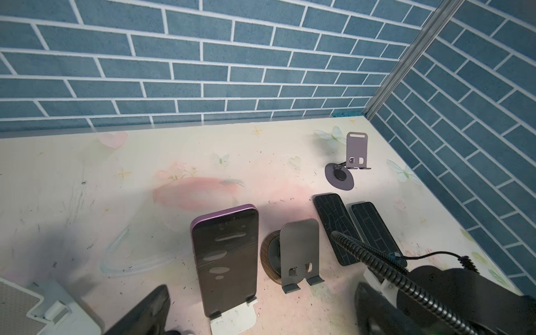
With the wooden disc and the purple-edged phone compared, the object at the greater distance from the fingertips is the wooden disc.
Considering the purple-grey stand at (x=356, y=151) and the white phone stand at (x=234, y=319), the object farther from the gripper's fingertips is the purple-grey stand.
